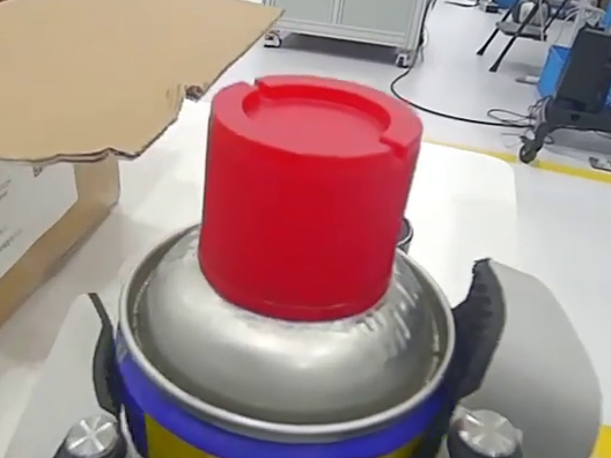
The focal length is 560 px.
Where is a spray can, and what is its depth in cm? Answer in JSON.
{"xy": [285, 352], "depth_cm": 8.4}
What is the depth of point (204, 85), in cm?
20.7
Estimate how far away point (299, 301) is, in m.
0.08
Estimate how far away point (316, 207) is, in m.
0.07
